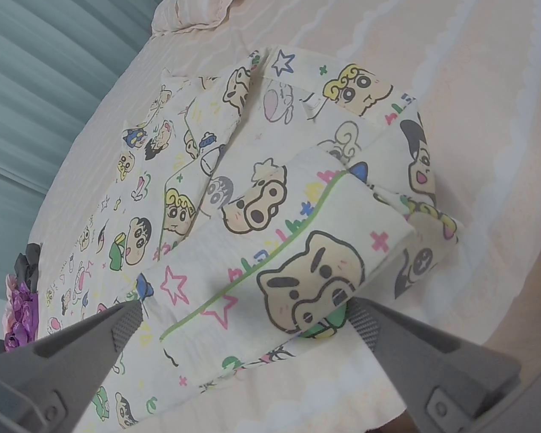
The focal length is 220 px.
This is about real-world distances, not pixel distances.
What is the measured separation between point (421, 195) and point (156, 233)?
213 millimetres

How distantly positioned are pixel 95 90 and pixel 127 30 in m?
0.454

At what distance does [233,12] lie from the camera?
0.333 m

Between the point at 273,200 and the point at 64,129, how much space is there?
1716 mm

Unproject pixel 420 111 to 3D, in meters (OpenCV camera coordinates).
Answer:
(0.104, -0.068, 0.126)

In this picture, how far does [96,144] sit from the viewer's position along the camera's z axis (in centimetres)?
51.3

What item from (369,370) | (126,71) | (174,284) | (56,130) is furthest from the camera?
(56,130)

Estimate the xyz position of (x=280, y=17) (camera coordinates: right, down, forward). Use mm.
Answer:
(24, -281, 243)

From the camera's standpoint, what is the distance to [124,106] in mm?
490

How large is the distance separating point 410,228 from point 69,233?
60.5cm

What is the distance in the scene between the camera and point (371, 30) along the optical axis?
0.161 meters

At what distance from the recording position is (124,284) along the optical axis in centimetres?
19.9

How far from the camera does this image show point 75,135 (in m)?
1.073

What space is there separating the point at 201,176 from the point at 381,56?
0.189 metres

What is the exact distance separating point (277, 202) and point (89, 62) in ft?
5.404

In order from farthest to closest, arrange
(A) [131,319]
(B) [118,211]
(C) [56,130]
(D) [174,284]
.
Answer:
(C) [56,130]
(B) [118,211]
(D) [174,284]
(A) [131,319]

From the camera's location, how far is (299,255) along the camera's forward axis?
10.5 centimetres

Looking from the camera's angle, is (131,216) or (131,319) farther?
(131,216)

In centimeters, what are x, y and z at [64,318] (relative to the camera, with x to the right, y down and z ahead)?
(-36.0, 19.7, 27.6)

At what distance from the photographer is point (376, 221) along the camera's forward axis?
0.091 metres

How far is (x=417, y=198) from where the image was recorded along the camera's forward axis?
9.6 cm

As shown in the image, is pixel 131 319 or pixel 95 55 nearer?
pixel 131 319

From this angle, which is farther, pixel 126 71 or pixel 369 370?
pixel 126 71
